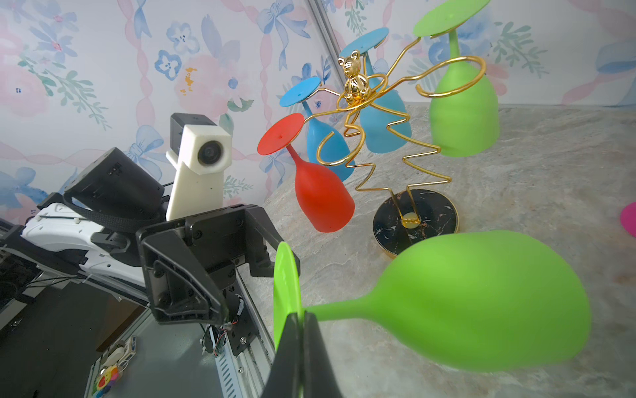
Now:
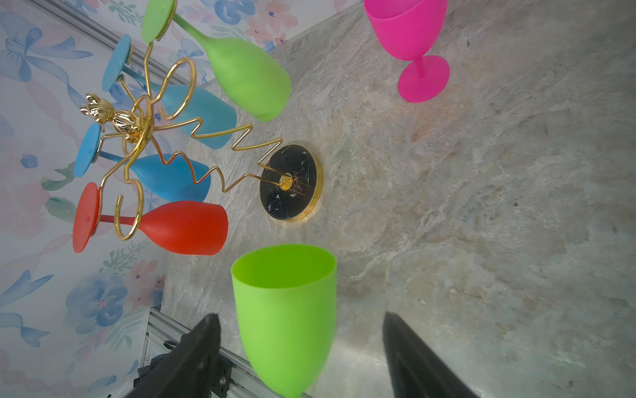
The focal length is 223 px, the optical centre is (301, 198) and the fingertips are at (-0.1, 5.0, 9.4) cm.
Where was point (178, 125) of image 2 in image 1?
[386, 111]
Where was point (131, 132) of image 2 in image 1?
[354, 94]
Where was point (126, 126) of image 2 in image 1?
[357, 88]
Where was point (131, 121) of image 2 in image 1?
[364, 86]
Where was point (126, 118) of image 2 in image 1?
[362, 82]
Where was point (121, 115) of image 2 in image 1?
[361, 78]
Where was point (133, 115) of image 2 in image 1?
[366, 83]
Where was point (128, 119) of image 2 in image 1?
[362, 84]
